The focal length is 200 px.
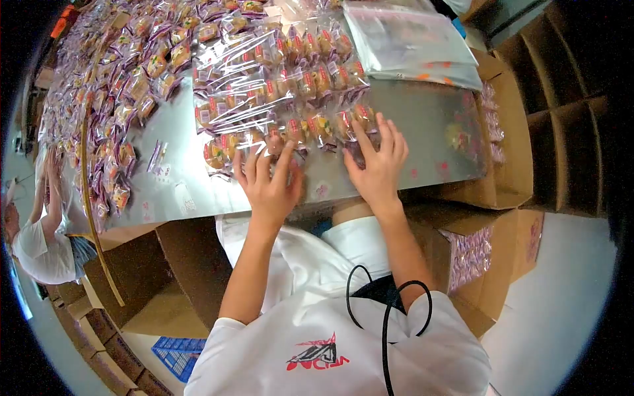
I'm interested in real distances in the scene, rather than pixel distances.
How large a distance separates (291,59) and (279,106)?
0.105 m

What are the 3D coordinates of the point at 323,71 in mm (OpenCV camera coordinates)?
(21, -235, 330)

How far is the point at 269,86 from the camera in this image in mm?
321

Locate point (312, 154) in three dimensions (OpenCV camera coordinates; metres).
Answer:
(0.000, -0.081, 0.395)

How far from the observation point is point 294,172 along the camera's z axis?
35.1 centimetres

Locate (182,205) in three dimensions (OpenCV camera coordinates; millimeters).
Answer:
(-294, 22, 391)

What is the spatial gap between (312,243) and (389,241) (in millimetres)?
187

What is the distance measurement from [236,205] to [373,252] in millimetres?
335

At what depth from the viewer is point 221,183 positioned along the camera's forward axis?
0.397 m

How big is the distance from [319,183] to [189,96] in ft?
1.215

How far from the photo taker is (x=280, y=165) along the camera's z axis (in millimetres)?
304

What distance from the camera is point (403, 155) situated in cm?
32.9

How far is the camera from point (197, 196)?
15.51 inches

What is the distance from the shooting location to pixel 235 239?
1.545ft

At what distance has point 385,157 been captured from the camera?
1.034 feet

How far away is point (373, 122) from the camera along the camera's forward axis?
0.339m

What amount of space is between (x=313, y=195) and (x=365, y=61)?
0.319m
